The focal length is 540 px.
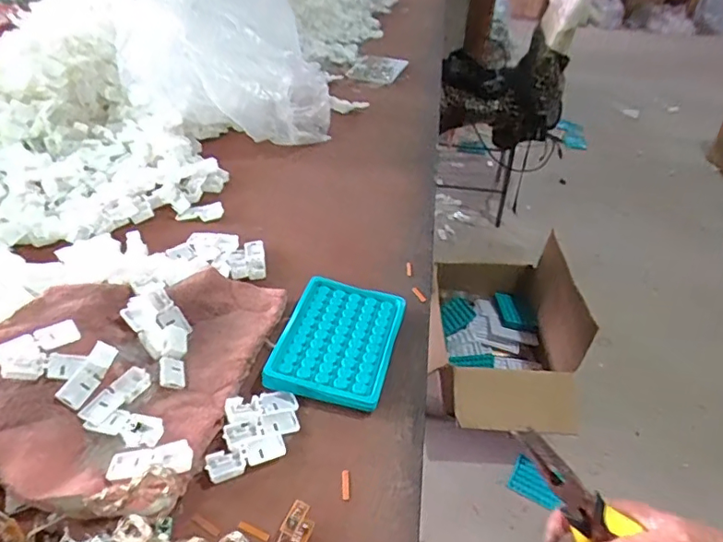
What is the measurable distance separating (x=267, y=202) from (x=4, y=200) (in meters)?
0.300

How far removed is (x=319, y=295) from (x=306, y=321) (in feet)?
0.123

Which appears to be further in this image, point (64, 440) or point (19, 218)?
point (19, 218)

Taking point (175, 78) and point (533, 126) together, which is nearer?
point (175, 78)

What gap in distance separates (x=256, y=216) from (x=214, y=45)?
23.6 centimetres

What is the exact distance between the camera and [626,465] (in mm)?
1260

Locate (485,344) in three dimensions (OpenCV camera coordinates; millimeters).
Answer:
(324, 191, 1401)

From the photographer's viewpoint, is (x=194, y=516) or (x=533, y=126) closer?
(x=194, y=516)

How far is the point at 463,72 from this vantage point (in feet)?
5.071

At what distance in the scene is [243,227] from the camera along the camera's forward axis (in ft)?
2.076

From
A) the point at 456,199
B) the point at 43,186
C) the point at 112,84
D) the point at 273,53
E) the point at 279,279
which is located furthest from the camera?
the point at 456,199

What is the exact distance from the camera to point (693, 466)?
1.280 meters

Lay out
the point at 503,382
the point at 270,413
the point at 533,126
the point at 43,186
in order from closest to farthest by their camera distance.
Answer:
the point at 270,413 → the point at 43,186 → the point at 503,382 → the point at 533,126

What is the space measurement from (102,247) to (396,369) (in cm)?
33.8

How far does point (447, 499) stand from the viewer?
1.144 metres

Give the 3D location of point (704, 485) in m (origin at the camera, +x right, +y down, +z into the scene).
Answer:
(0.804, 0.503, 1.258)

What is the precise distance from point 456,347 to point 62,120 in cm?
99.6

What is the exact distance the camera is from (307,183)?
70.4cm

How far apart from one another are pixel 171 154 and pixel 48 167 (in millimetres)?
153

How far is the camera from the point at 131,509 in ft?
1.156

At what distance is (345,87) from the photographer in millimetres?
976

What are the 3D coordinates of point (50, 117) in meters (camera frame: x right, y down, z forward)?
(-0.434, -0.214, 0.749)

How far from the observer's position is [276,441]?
15.76 inches
